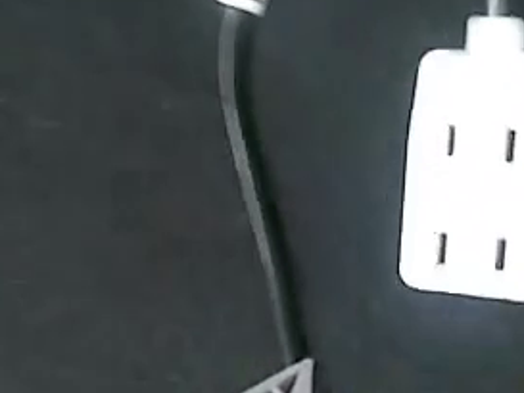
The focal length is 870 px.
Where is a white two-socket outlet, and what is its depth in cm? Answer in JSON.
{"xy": [480, 177], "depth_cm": 17.7}
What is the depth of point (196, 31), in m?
0.207
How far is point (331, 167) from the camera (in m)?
0.202
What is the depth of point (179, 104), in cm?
20.9
